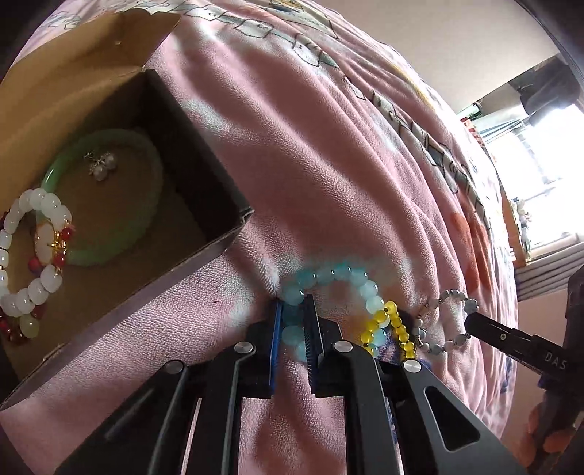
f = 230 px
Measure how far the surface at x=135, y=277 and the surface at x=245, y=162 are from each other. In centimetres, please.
7.7 centimeters
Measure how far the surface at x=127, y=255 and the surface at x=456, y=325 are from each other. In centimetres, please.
26.3 centimeters
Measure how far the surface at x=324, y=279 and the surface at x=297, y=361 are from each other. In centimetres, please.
4.5 centimeters
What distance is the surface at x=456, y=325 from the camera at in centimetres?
17.0 centimeters
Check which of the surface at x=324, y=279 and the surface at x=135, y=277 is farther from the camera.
the surface at x=324, y=279
